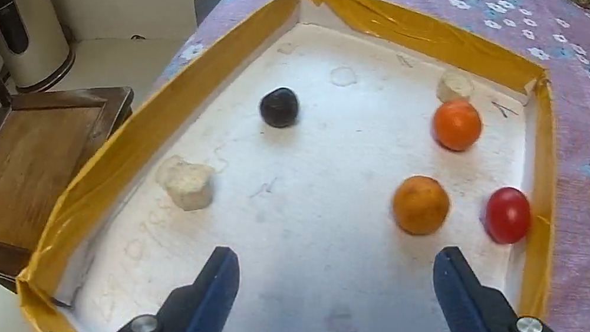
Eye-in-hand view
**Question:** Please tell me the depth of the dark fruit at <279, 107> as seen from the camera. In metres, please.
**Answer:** 0.228

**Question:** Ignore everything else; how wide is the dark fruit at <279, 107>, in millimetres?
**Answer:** 25

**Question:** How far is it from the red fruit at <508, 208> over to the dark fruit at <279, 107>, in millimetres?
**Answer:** 153

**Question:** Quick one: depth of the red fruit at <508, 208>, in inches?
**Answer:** 7.4

